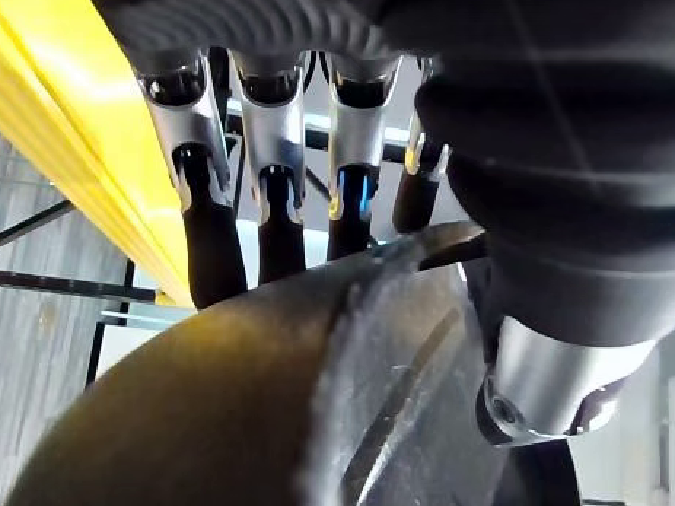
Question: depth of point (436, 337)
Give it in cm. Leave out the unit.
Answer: 13.9

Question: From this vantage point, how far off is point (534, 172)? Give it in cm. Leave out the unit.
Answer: 6.3

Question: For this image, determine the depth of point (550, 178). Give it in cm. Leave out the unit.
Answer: 6.2

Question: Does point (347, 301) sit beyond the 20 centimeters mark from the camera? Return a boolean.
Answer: false

